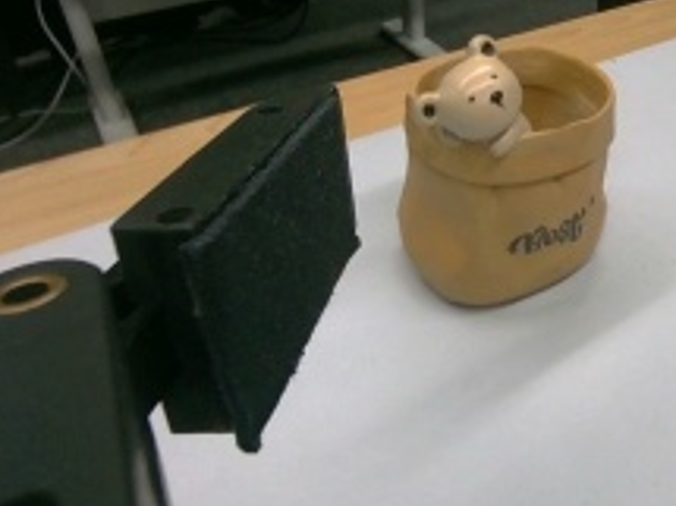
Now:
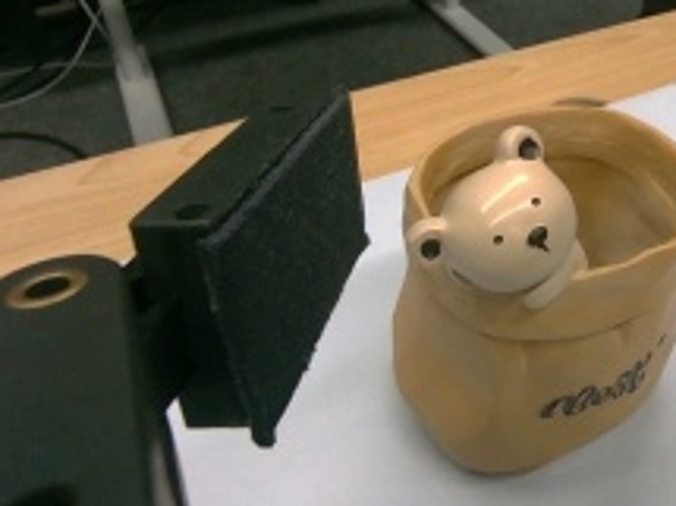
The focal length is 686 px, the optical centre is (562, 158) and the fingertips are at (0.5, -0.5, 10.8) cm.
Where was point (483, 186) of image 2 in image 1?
[460, 71]
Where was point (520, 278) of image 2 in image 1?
[487, 127]
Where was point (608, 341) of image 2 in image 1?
[551, 190]
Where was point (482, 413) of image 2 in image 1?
[465, 249]
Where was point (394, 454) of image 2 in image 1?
[403, 303]
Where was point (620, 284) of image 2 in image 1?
[556, 144]
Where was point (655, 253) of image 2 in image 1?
[579, 124]
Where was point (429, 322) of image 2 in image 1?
[426, 186]
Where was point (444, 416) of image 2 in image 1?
[438, 259]
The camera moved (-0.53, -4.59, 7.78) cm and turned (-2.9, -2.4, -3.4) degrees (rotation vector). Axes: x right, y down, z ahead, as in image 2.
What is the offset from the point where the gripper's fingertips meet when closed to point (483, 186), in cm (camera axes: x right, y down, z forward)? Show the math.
Same point in image 1: (460, 71)
Lens distortion: small
Without the rotation = (460, 71) rotated by (2.9, 2.4, 3.4) degrees = (495, 31)
Disparity in y = 31 − 186 = -155 px
Pixels from centre = 31 − 158 = -127 px
Depth = (focal length × move down − pixels from centre × move ahead) ÷ disparity = (686 × (-4.59) − (-127) × 7.78) ÷ (-155) = (-3148.74 − (-988.06)) ÷ (-155) = -2160.68 ÷ (-155) = 13.9 cm
Right of the camera = (x − centre x) × depth ÷ focal length = (483 − 562) × 13.9 ÷ 686 = -1.6 cm
Down from the camera = (y − centre y) × depth ÷ focal length = (186 − 158) × 13.9 ÷ 686 = 0.6 cm
From the fingertips = (right, down, depth) − fingertips = (-1.6, 0.6, 13.9) − (0.5, -0.5, 10.8) = (-2.1, 1.1, 3.1) cm
Is that point where the fingertips would close? no
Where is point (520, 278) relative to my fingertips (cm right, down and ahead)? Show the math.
Same point in image 1: (487, 127)
Lens distortion: small
Without the rotation = (487, 127) rotated by (2.9, 2.4, 3.4) degrees = (519, 89)
Disparity in y = 89 − 278 = -189 px
Pixels from centre = 89 − 158 = -69 px
Depth = (focal length × move down − pixels from centre × move ahead) ÷ disparity = (686 × (-4.59) − (-69) × 7.78) ÷ (-189) = (-3148.74 − (-536.82)) ÷ (-189) = -2611.92 ÷ (-189) = 13.8 cm
Right of the camera = (x − centre x) × depth ÷ focal length = (520 − 562) × 13.8 ÷ 686 = -0.8 cm
Down from the camera = (y − centre y) × depth ÷ focal length = (278 − 158) × 13.8 ÷ 686 = 2.4 cm
From the fingertips = (right, down, depth) − fingertips = (-0.8, 2.4, 13.8) − (0.5, -0.5, 10.8) = (-1.3, 2.9, 3.0) cm
Is that point where the fingertips would close? no
